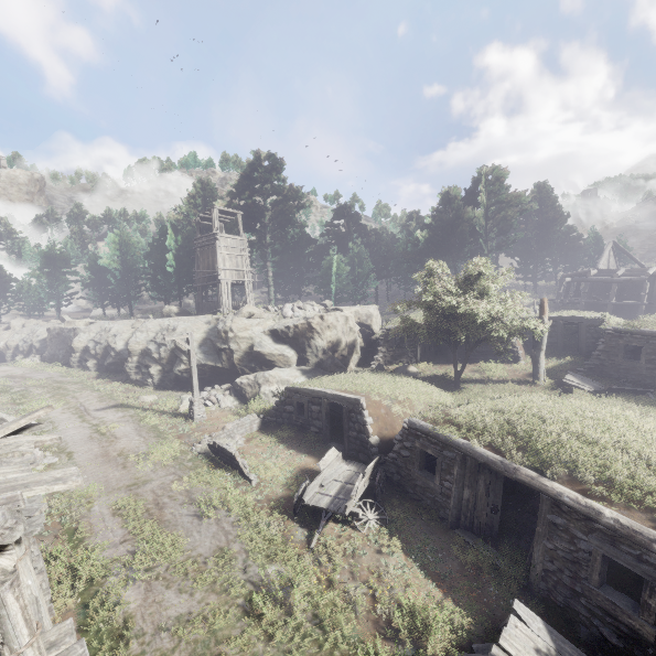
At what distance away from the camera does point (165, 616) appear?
8046 millimetres

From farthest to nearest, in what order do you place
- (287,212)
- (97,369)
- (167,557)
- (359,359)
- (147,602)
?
(287,212) > (97,369) > (359,359) > (167,557) > (147,602)

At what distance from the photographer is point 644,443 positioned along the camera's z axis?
9385 mm

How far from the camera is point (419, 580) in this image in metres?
9.20

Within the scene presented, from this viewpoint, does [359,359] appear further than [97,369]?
No

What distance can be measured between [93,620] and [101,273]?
55.2 metres

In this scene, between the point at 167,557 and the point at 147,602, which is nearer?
the point at 147,602

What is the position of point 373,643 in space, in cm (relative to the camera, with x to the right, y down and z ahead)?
(99, 688, 763)

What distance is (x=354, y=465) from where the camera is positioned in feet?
43.8

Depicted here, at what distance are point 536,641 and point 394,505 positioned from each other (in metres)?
5.44

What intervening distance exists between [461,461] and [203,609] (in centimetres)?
789

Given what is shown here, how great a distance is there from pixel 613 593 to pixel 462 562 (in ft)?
11.1

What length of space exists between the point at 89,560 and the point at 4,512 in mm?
6490

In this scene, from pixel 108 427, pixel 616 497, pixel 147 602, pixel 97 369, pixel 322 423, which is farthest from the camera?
pixel 97 369

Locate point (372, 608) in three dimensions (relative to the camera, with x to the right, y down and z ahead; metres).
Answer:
(1.07, 6.75, 8.43)

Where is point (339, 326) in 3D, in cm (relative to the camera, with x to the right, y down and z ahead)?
(76, -6, 2378)

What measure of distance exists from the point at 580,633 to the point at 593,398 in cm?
1246

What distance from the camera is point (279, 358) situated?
22.8 m

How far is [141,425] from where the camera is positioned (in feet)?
59.9

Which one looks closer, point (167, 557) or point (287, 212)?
point (167, 557)

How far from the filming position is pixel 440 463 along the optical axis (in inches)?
452

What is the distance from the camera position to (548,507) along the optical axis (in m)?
8.55

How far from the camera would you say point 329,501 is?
11.2m
